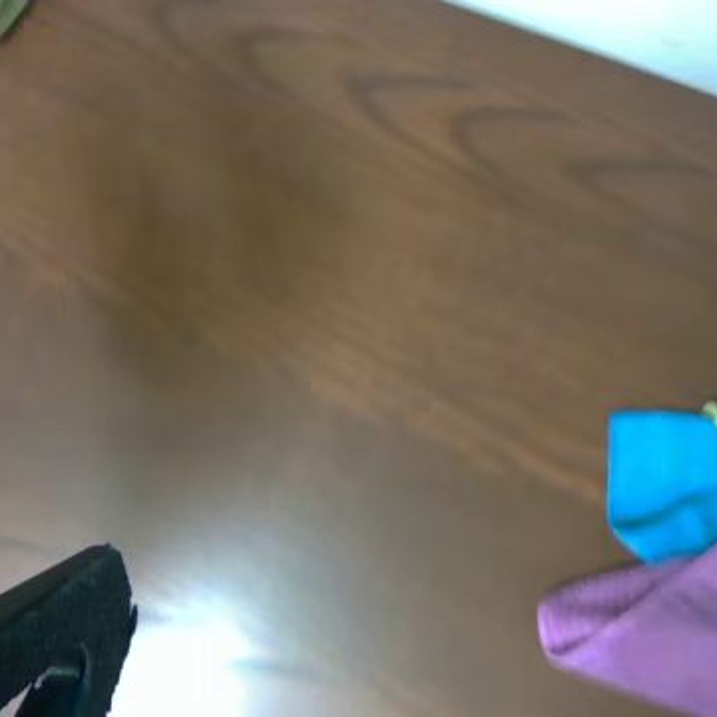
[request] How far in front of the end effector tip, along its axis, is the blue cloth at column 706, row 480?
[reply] 12.2in
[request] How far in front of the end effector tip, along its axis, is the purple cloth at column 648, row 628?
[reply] 9.1in
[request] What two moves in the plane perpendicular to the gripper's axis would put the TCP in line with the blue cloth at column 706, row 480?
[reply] Right by 7.6in and down by 7.9in
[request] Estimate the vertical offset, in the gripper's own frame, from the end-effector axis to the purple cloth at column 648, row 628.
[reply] Down by 10.2in
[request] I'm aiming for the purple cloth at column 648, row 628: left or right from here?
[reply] Right
